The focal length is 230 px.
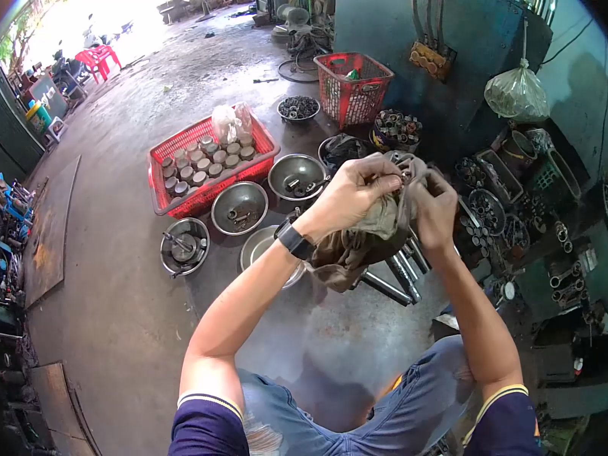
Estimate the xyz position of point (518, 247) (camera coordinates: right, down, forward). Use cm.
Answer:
(77.7, 6.9, 57.2)

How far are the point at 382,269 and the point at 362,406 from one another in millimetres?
433

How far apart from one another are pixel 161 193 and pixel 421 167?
0.82 m

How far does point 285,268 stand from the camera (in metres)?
0.28

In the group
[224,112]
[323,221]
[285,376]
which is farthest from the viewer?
[224,112]

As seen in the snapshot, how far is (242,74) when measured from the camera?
1.22 meters

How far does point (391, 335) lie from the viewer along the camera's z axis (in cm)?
61.5

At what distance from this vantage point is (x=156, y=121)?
1.06 metres

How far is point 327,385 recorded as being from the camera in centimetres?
55.0

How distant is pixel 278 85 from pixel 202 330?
1.29 metres

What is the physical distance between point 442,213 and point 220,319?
30.1cm

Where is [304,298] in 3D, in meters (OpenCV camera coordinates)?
(0.002, 0.209, 0.675)

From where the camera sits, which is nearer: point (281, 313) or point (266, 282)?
point (266, 282)

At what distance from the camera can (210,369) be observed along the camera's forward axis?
0.23 metres

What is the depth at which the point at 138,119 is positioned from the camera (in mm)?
1096

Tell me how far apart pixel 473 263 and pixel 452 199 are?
58.9 cm

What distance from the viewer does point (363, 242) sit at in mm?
357

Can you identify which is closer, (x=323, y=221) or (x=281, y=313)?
(x=323, y=221)

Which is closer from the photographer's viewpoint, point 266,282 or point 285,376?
point 266,282

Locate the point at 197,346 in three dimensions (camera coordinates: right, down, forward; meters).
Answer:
(-0.140, 0.156, 0.254)

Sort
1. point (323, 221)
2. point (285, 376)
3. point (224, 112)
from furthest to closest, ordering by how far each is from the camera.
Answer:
point (224, 112) → point (285, 376) → point (323, 221)

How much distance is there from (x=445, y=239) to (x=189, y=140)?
96.7 centimetres

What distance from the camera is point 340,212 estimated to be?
256 mm
